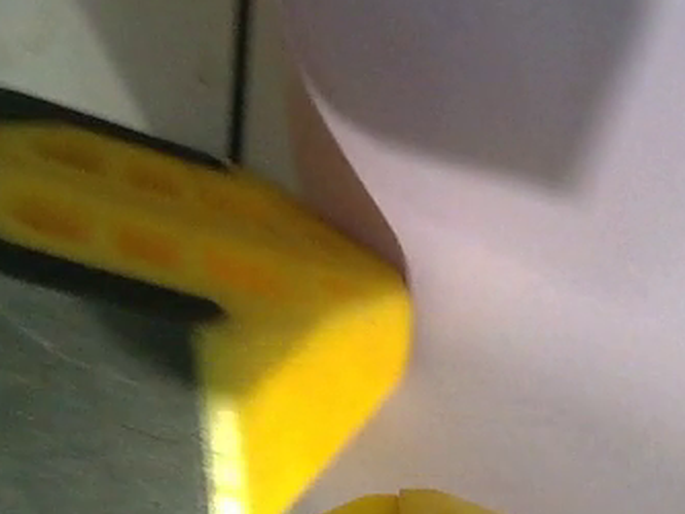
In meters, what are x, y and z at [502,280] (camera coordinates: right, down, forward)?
(0.022, 0.003, 0.111)

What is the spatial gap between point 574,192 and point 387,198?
31mm

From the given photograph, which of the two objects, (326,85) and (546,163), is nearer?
(546,163)

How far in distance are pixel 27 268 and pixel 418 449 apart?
0.222 ft

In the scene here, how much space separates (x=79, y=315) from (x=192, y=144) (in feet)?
0.231

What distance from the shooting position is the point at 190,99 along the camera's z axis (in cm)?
14.9

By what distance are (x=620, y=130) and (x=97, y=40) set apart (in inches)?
4.42

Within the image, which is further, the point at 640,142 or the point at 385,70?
the point at 385,70

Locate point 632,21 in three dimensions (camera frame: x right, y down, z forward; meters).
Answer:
(0.034, -0.027, 0.092)

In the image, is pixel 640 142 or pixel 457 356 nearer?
pixel 640 142

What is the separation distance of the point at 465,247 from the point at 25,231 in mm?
57

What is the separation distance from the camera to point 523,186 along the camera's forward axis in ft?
0.347

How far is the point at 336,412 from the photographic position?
0.362 ft

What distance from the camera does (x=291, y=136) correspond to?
0.133 metres

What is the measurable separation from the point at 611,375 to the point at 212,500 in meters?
0.052

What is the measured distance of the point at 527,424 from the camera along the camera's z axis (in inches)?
4.44

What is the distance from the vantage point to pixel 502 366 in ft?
0.373

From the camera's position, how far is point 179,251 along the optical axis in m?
0.103

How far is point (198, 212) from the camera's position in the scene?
0.114m

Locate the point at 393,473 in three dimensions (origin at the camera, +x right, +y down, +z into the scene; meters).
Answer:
(0.008, 0.035, 0.133)

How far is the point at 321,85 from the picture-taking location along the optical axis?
0.416 feet
